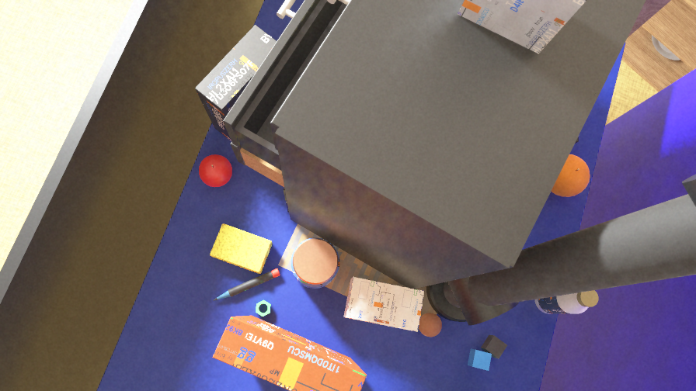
| the block near [479, 359] depth from viewpoint | 973mm. |
| the box near [384, 304] distance from viewpoint | 947mm. |
| the marker near [249, 284] depth from viewpoint | 986mm. |
| the point at [452, 126] camera depth | 549mm. |
| range to the jar near [314, 263] | 922mm. |
| point-to-point distance the block near [479, 359]–the marker near [249, 284] | 434mm. |
